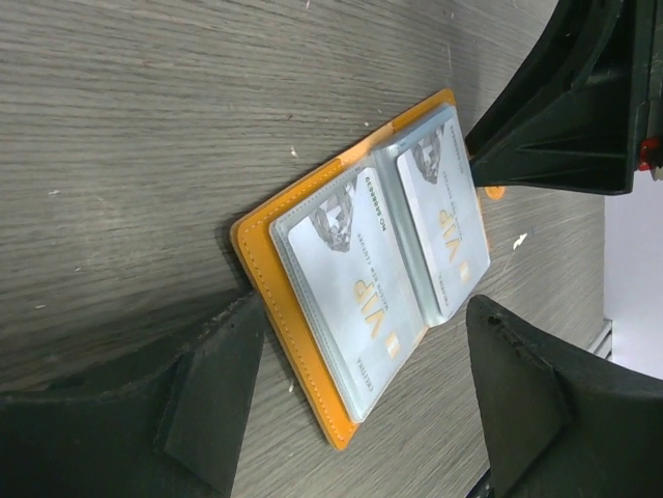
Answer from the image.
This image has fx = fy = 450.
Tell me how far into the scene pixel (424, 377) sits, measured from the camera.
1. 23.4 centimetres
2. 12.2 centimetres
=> 1.
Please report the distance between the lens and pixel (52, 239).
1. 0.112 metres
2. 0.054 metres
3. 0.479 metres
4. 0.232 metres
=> 1.
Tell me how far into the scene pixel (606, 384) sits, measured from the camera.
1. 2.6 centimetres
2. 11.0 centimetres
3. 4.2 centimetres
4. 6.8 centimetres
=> 4.
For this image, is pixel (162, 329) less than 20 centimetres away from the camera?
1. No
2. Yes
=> 2.
